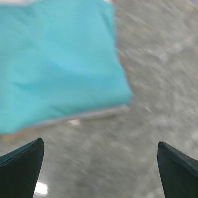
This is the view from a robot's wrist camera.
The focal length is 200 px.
The forward distance from the fingertips along the approach axis to the folded teal t-shirt at (38,65) is seven inches.
